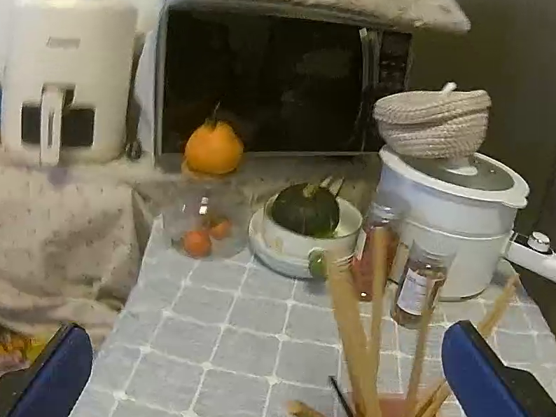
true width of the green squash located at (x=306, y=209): 103 mm
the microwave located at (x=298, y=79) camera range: 708 mm
